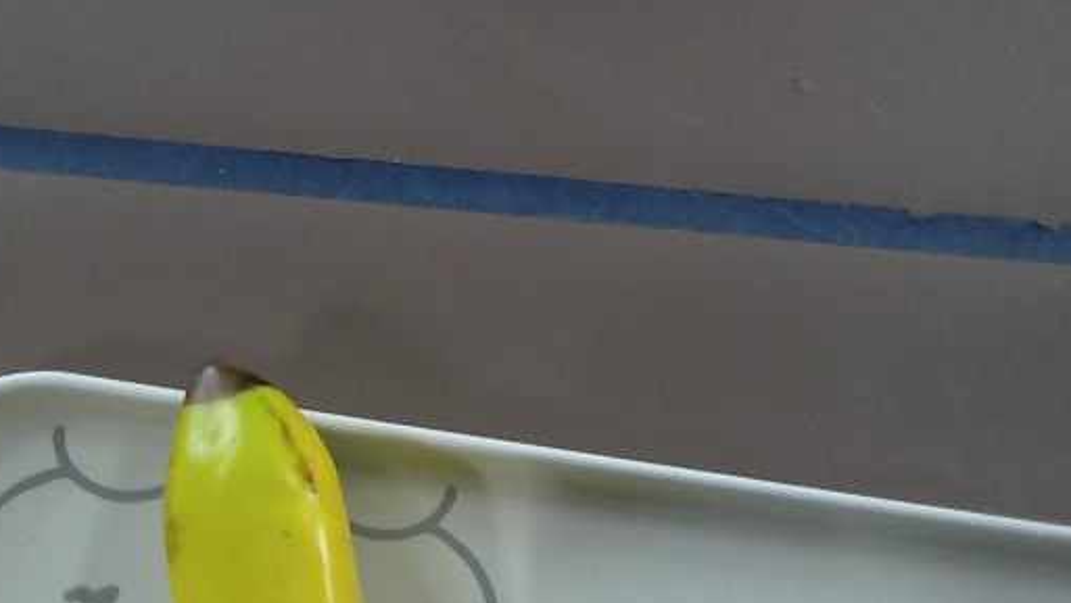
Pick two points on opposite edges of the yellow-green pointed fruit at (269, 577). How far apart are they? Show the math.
Physical size ~ 3.2 cm
Endpoints: (174, 595), (353, 562)
Apparent size = sqrt((353 - 174)**2 + (595 - 562)**2) = 182 px
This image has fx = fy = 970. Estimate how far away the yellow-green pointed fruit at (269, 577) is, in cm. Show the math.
Distance = focal length * physical size / apparent size = 970 * 3.2 / 182 = 17.1 cm
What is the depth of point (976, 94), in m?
0.23
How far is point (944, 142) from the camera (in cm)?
23.0
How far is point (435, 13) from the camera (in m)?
0.23
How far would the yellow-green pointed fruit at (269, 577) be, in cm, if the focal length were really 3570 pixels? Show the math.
Distance = focal length * physical size / apparent size = 3570 * 3.2 / 182 = 62.8 cm
